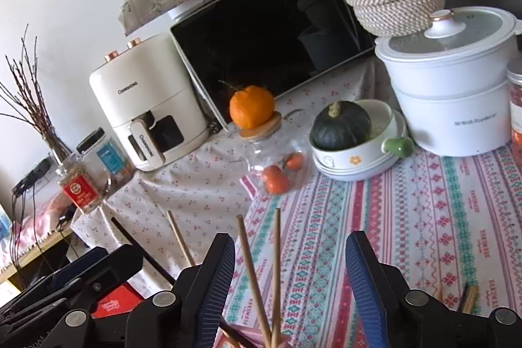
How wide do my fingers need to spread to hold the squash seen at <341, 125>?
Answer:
Width-wise, the squash seen at <341, 125> comes in at 10.3 cm.
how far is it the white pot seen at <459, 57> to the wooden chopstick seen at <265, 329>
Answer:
The white pot seen at <459, 57> and the wooden chopstick seen at <265, 329> are 36.1 cm apart.
